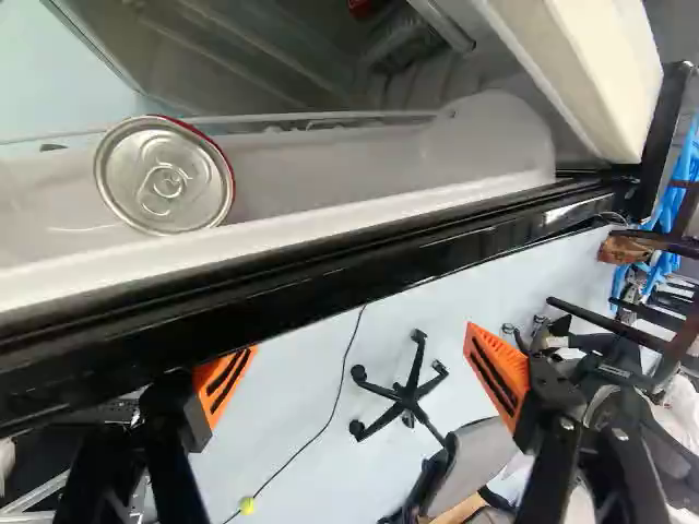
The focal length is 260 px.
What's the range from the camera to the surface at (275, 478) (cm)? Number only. 126
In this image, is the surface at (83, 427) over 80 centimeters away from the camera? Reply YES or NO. NO
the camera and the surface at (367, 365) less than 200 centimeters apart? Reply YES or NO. YES
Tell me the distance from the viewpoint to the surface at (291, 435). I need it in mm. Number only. 1216
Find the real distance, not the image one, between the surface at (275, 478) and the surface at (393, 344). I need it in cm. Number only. 87
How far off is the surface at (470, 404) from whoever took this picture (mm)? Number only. 2005
